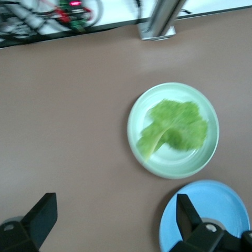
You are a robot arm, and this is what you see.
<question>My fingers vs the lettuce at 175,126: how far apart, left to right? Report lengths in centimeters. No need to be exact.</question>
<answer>My estimate is 11 centimeters to the right.</answer>
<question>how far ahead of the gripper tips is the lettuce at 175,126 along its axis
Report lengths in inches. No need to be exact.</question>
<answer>11 inches in the pointing direction.</answer>
